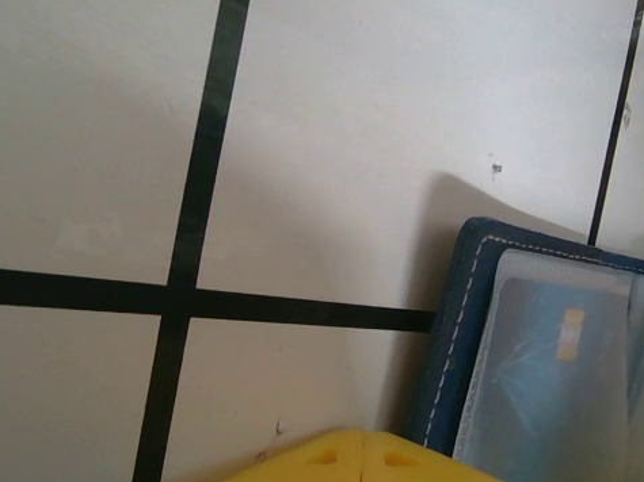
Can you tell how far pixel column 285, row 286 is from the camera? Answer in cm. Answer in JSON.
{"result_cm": 8.0}

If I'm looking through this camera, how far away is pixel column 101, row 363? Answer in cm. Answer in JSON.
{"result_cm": 6.7}

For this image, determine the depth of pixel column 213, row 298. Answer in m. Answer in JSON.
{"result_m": 0.074}

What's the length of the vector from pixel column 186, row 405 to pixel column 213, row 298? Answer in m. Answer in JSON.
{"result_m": 0.015}

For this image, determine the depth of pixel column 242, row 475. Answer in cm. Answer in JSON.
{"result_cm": 7.4}

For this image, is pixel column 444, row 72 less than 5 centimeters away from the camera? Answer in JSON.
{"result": false}

